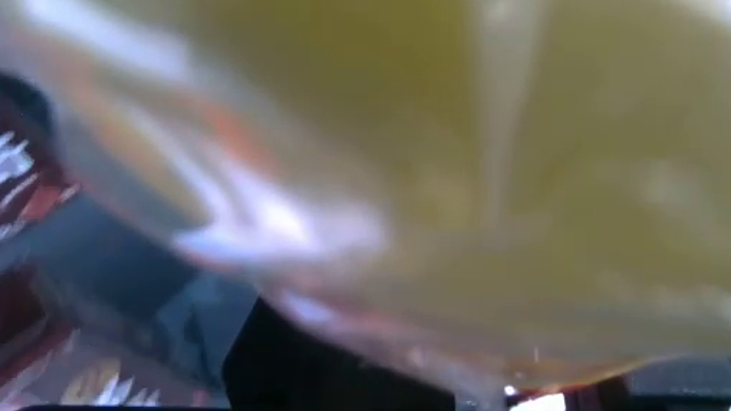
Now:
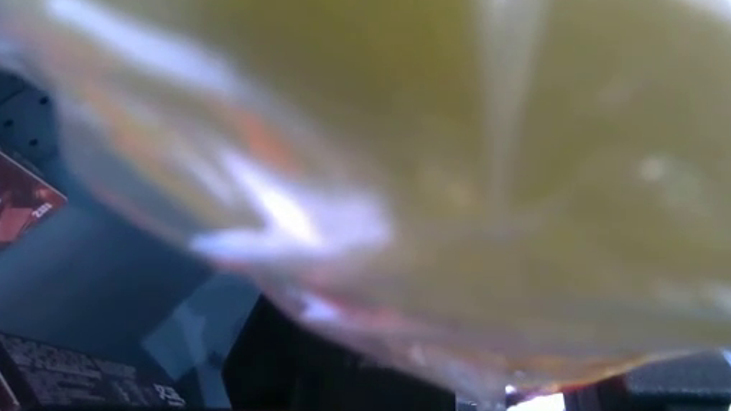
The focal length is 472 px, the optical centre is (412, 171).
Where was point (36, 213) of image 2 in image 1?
[65, 194]
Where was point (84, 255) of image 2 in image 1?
[105, 234]
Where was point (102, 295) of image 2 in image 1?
[121, 271]
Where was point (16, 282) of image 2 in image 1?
[42, 256]
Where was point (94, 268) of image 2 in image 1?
[114, 246]
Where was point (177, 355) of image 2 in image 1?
[188, 329]
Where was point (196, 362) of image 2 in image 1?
[205, 336]
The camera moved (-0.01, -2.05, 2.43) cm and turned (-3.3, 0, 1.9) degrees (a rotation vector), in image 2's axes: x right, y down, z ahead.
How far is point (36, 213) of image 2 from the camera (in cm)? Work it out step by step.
Same point in image 1: (65, 194)
Lens distortion: small
Corrected for the turn = (65, 194) rotated by (3.3, 0, -1.9) degrees = (66, 178)
Parallax in y = 178 - 213 = -35 px
Pixels from centre = 178 - 171 = 7 px
Depth = (focal length * move down - pixels from centre * move ahead) / parallax = (472 * (-2.05) - 7 * 2.43) / (-35) = (-967.6 - 17.01) / (-35) = -984.61 / (-35) = 28.1 cm
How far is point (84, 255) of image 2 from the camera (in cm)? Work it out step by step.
Same point in image 1: (105, 234)
Lens distortion: small
Corrected for the turn = (105, 234) rotated by (3.3, 0, -1.9) degrees = (109, 217)
Parallax in y = 217 - 255 = -38 px
Pixels from centre = 217 - 171 = 46 px
Depth = (focal length * move down - pixels from centre * move ahead) / parallax = (472 * (-2.05) - 46 * 2.43) / (-38) = (-967.6 - 111.78) / (-38) = -1079.38 / (-38) = 28.4 cm
